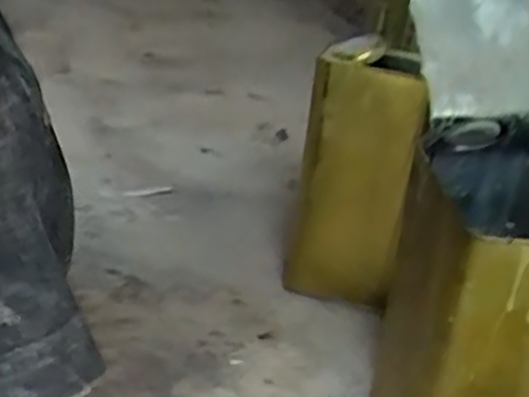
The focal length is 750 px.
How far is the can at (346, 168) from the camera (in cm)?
83.8
